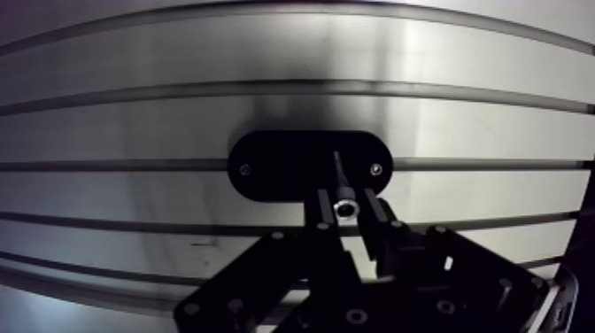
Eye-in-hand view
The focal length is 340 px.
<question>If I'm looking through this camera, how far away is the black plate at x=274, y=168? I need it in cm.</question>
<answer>21.0</answer>
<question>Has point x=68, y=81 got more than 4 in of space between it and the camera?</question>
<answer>Yep.</answer>
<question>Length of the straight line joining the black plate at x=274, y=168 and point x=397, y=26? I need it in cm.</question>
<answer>11.8</answer>
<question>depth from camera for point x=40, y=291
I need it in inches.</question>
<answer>10.4</answer>
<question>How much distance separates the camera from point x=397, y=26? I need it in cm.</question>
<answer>18.6</answer>
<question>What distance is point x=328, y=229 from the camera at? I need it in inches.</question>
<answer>5.3</answer>
